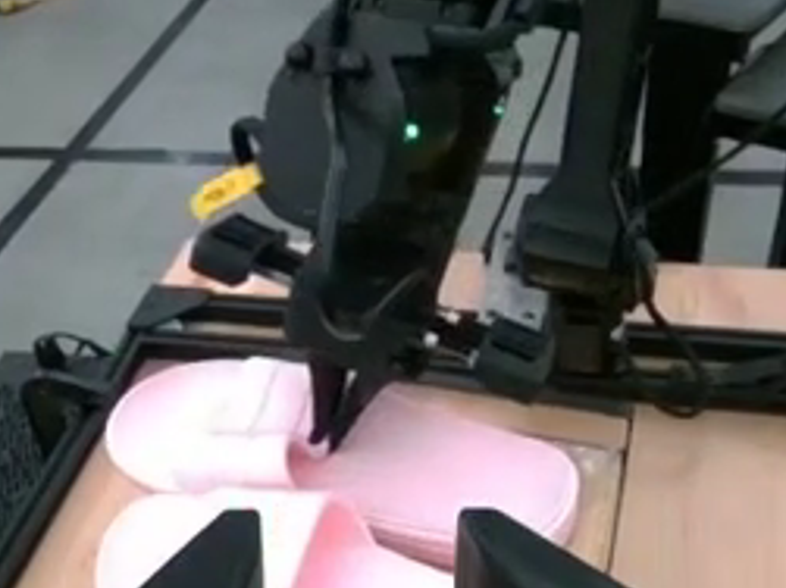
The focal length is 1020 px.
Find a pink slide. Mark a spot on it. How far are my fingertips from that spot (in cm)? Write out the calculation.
Where the fingertips would meet: at (355, 543), depth ≈ 11.0 cm
Pink slide: at (446, 455), depth ≈ 52.5 cm
Forward = object depth − fingertip depth = 52.5 − 11.0 = 41.5 cm
Right of the fingertips ≈ 8.5 cm
Down from the fingertips ≈ 2.7 cm
Distance = √(forward² + right² + down²) = √(41.5² + 8.5² + 2.7²) = 42.4 cm
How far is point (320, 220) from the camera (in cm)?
40.7
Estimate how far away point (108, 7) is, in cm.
361.4
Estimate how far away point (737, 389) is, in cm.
76.4
